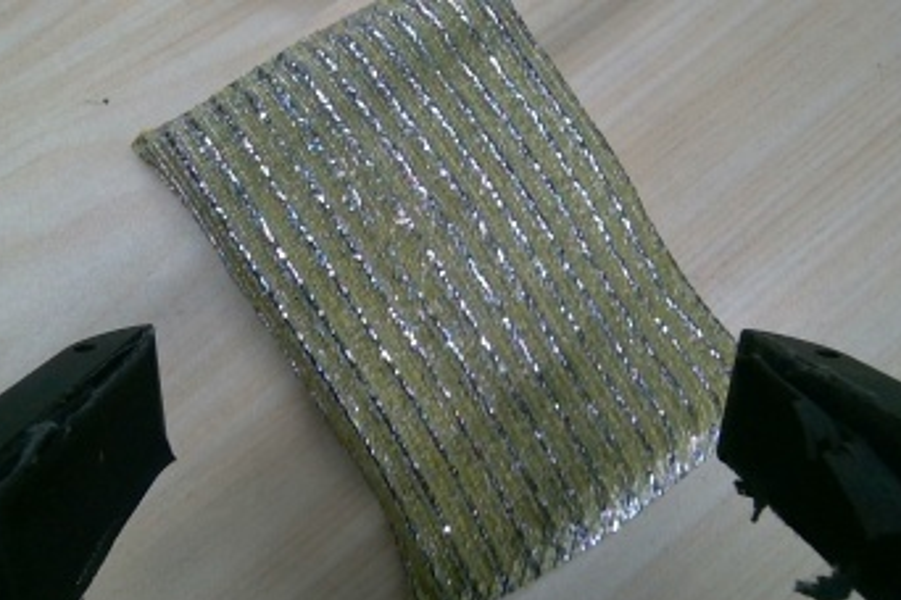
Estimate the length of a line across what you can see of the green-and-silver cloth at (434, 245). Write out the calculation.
Actual size ≈ 13.2 cm
Edge pixels: (309, 38), (606, 529)
Size in pixels = √((606 − 309)² + (529 − 38)²) = 574 px
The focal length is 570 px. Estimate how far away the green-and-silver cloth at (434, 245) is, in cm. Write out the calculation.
Distance from the camera = focal length × actual size / size in pixels = 570 × 13.2 / 574 = 13.1 cm
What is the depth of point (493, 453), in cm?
12.3
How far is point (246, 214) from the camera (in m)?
0.126
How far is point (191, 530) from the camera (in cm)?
12.5
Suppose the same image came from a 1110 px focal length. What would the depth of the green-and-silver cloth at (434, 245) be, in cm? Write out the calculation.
Distance from the camera = focal length × actual size / size in pixels = 1110 × 13.2 / 574 = 25.5 cm
